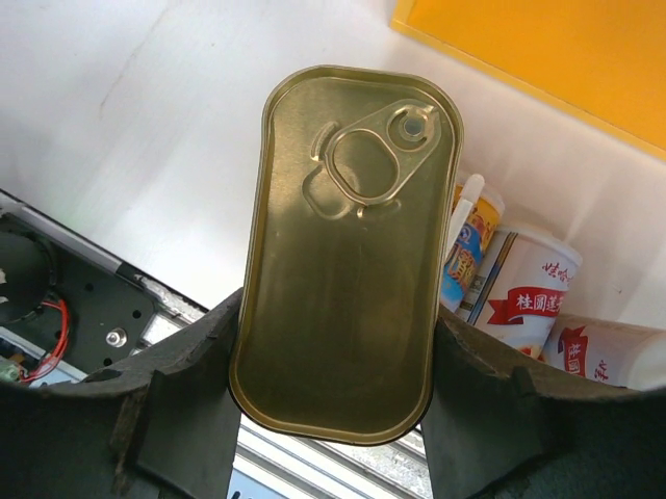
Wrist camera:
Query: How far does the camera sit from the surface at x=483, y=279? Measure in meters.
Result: 0.277 meters
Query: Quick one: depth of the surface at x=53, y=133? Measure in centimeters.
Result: 31.0 centimeters
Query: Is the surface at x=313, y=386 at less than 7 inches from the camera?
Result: Yes
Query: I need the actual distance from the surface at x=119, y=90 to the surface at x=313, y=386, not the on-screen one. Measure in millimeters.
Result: 309 millimeters
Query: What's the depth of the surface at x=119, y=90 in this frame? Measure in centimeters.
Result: 31.5 centimeters
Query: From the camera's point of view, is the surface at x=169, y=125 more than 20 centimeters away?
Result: Yes
